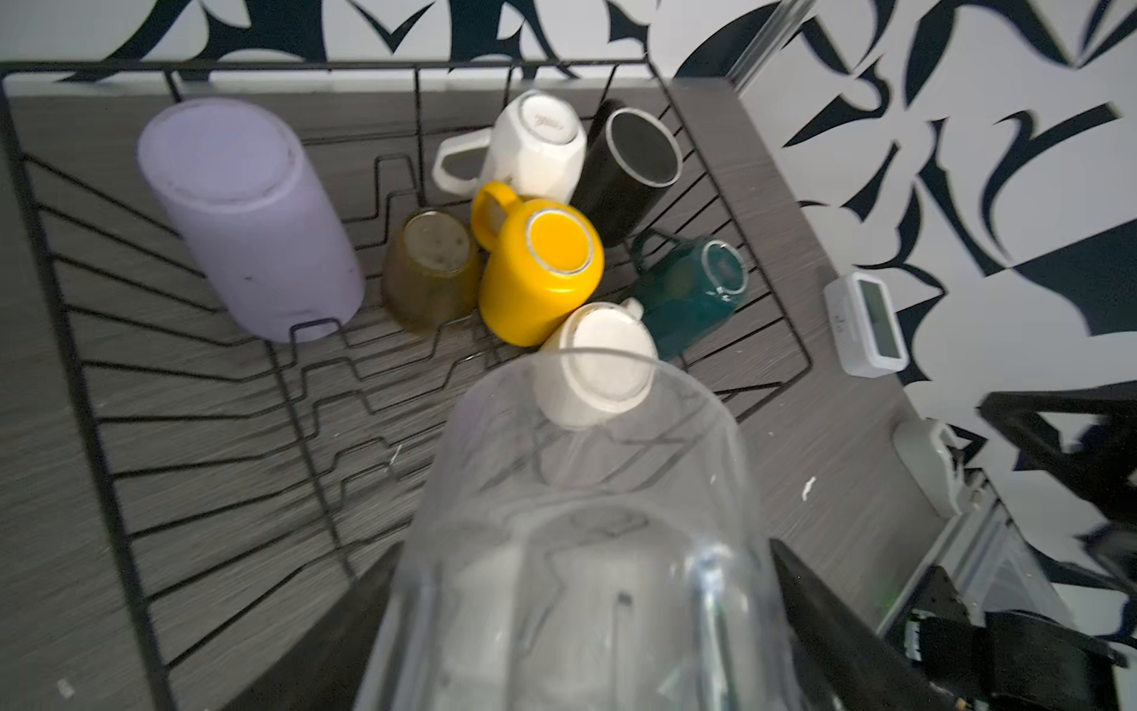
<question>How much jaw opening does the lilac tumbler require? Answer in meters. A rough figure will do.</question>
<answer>It's about 0.07 m across.</answer>
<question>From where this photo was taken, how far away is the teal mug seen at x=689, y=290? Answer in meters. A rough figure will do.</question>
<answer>0.32 m or so.</answer>
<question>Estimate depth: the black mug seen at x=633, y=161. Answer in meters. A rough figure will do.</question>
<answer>Roughly 0.35 m from the viewpoint.</answer>
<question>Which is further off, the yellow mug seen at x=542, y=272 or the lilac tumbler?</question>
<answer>The yellow mug, I'd say.</answer>
